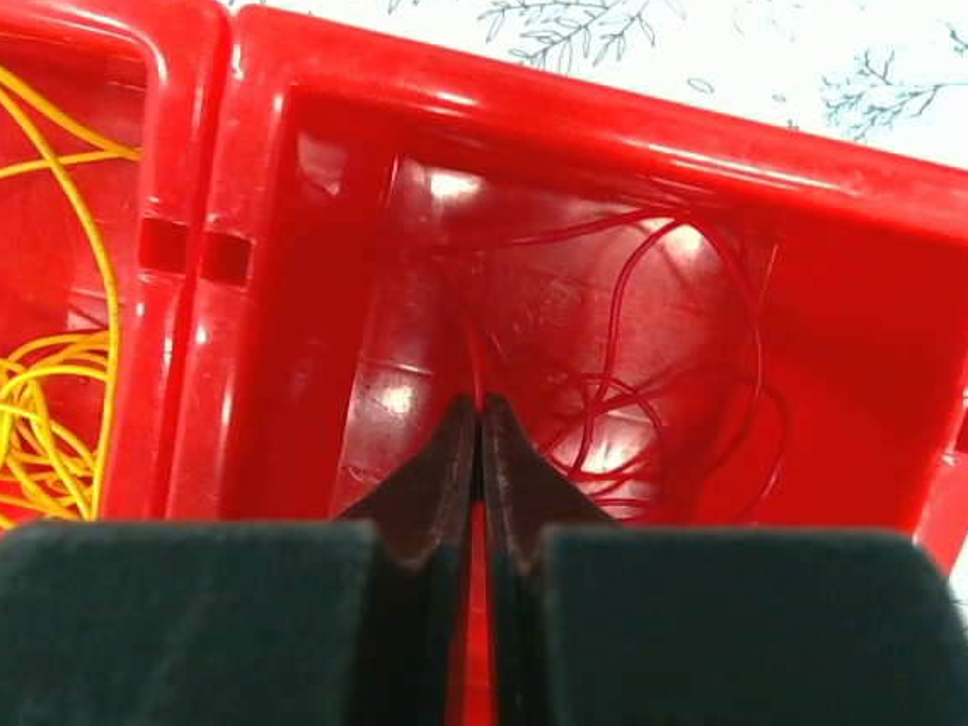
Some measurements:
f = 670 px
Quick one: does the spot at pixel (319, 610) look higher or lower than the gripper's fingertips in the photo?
lower

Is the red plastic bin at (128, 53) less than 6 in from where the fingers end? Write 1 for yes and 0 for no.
1

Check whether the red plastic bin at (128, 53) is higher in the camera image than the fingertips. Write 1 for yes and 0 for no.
1

